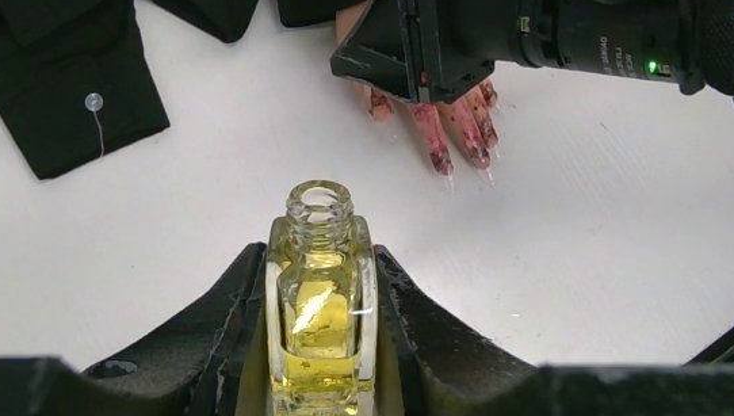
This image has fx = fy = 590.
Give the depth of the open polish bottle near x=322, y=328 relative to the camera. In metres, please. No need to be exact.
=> About 0.11 m.
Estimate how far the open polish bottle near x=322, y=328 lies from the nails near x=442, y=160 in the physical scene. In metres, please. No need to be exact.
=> About 0.30 m.
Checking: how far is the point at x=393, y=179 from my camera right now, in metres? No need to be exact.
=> About 0.41 m.
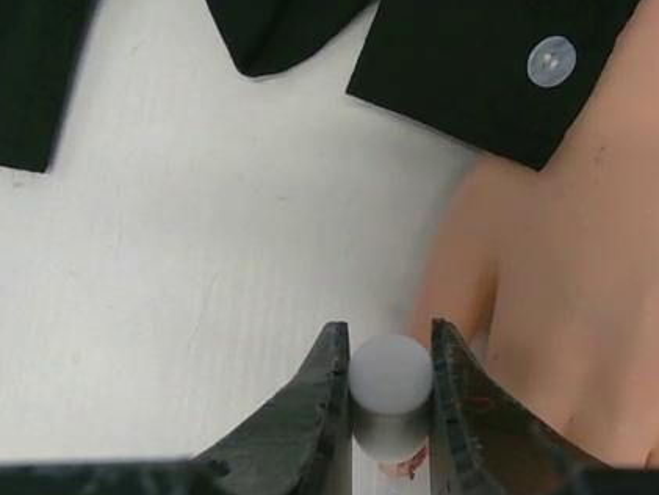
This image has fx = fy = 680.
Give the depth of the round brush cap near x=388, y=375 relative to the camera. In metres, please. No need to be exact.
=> About 0.12 m.
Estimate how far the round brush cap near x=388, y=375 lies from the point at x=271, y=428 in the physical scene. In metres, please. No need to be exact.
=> About 0.03 m.
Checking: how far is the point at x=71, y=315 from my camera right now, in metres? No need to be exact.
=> About 0.22 m.
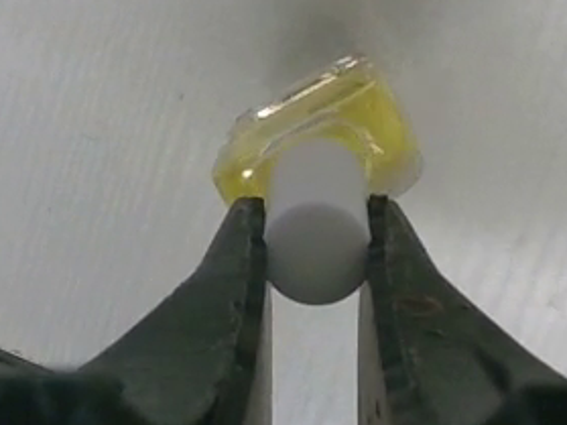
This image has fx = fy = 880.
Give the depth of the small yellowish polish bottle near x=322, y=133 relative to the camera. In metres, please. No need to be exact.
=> About 0.16 m.
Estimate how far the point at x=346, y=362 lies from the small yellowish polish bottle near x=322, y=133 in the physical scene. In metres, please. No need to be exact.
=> About 0.08 m.
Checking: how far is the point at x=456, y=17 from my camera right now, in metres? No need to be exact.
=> About 0.18 m.
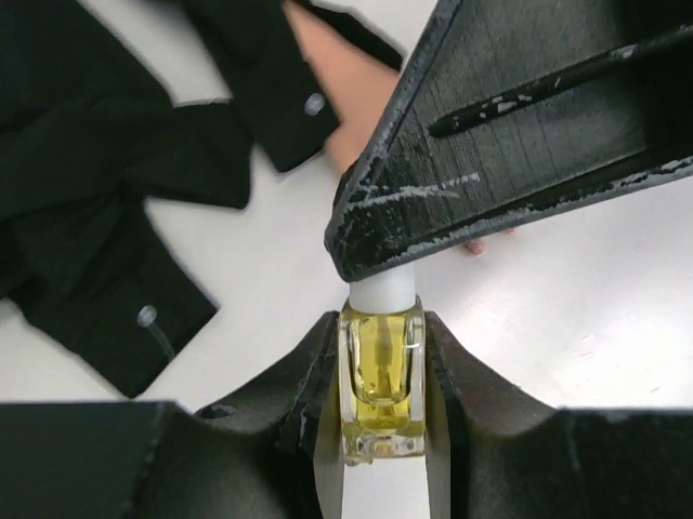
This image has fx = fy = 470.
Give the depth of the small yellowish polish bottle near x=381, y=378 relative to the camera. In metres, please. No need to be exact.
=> About 0.11 m.
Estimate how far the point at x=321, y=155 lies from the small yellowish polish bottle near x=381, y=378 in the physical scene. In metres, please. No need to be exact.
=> About 0.27 m.
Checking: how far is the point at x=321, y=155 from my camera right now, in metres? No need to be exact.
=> About 0.36 m.
